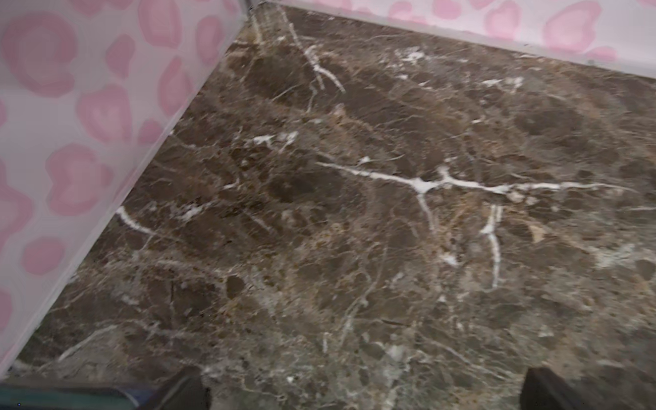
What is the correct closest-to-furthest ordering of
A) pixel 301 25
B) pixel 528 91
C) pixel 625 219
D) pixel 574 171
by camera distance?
pixel 625 219 → pixel 574 171 → pixel 528 91 → pixel 301 25

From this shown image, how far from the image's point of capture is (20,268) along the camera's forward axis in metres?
0.311

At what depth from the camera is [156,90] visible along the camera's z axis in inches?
15.37

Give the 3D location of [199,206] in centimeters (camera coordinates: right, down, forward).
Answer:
(-11.3, 0.1, 31.4)

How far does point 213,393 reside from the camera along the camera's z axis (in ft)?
0.801

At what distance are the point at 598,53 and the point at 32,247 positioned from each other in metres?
0.606

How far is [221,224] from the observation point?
30.3cm

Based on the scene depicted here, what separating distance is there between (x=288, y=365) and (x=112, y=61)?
0.304 meters

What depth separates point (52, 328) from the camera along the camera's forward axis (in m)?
0.280

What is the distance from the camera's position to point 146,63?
368 millimetres

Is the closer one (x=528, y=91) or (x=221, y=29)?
(x=528, y=91)

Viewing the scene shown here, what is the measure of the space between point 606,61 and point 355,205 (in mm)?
333

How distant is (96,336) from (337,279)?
18.2cm

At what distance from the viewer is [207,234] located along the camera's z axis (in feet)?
0.985

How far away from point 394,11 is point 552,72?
207 mm

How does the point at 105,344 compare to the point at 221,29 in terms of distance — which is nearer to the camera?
the point at 105,344

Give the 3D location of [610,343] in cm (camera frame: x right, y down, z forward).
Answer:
(20.5, 9.4, 22.3)

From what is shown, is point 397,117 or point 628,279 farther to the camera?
point 397,117

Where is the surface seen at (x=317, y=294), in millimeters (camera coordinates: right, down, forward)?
(-7, 65, 266)

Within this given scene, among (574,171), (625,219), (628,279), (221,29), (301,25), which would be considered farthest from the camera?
(221,29)

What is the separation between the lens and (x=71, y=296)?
29.0cm

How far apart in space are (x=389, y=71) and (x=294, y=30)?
0.436ft

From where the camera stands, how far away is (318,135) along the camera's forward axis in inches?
13.22
